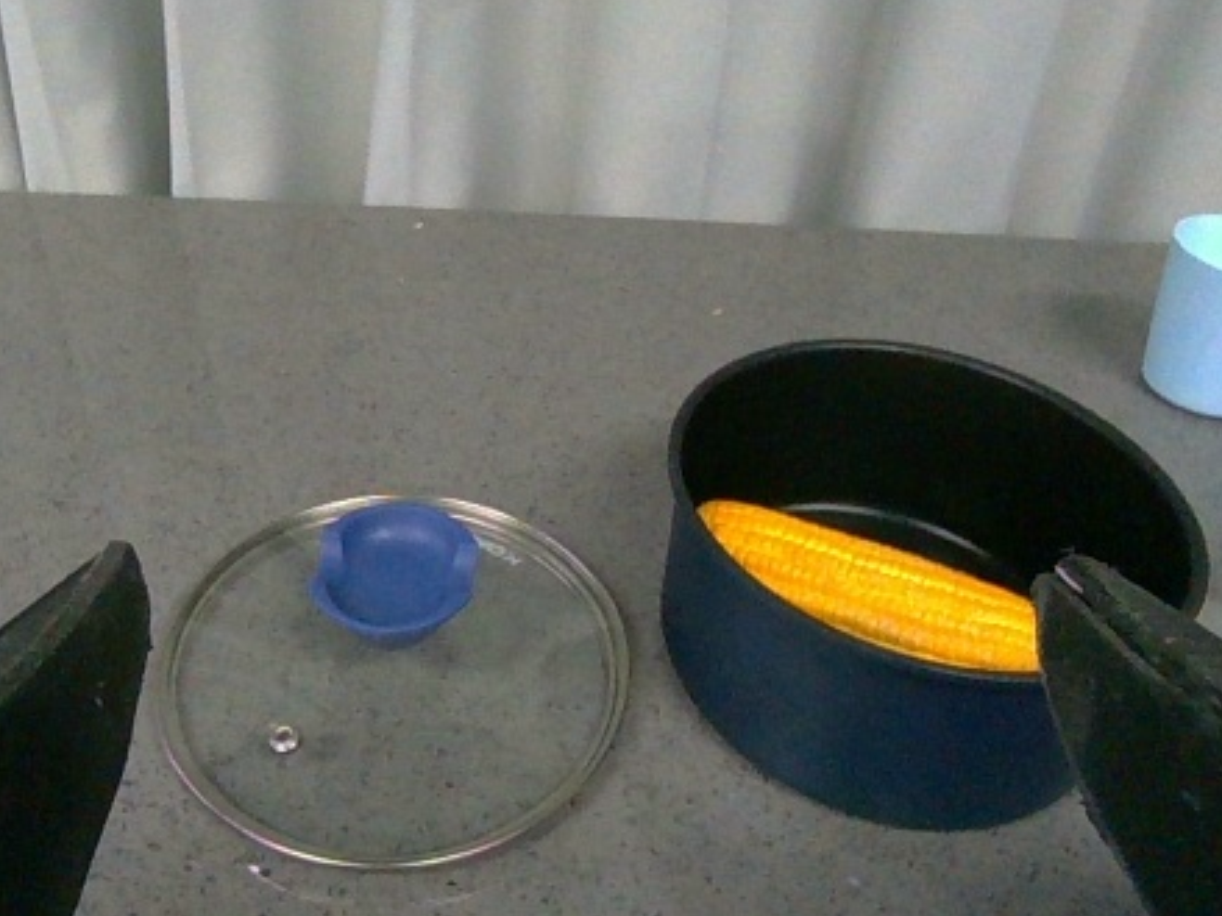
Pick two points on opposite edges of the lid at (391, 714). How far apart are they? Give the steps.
True size ≈ 12.2 cm
Endpoints: (391, 496), (391, 872)
Size in pixels = 872 − 496 = 376 px
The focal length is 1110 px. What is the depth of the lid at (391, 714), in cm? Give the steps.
Depth = focal length × true size / size in pixels = 1110 × 12.2 / 376 = 36.0 cm
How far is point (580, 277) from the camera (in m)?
0.67
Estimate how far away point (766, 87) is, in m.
0.69
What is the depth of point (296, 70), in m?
0.69
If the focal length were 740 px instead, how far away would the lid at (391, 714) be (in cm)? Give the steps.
Depth = focal length × true size / size in pixels = 740 × 12.2 / 376 = 24.0 cm
